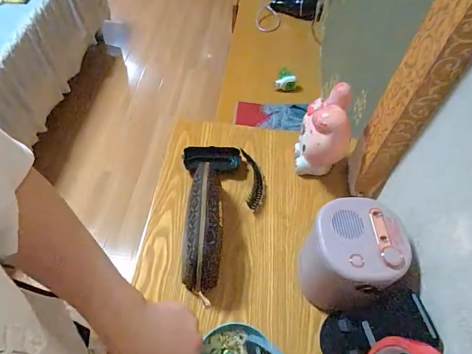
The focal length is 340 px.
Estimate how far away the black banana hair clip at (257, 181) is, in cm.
65.0
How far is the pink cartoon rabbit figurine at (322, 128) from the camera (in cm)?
60.9
